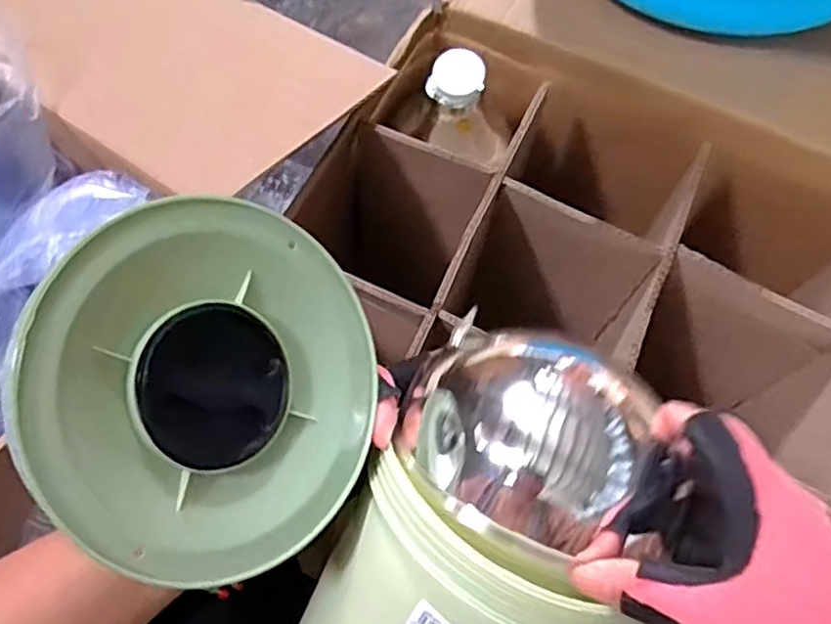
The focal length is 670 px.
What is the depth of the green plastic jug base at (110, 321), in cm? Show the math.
Opposite edges: (189, 195), (189, 588)
Real span ≈ 16.7 cm
Apparent span = 588 - 195 = 393 px
Depth = focal length · real span / apparent span = 670 · 16.7 / 393 = 28.5 cm
